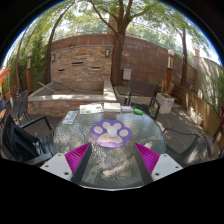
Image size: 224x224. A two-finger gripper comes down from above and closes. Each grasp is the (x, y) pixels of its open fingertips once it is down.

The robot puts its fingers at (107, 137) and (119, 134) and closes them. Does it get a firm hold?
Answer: No

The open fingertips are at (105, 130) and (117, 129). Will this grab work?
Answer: Yes

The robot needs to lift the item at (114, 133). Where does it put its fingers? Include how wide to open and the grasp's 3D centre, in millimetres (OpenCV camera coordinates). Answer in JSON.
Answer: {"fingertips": [[105, 133], [117, 131]], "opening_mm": 79, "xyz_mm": [-1, 132, 547]}

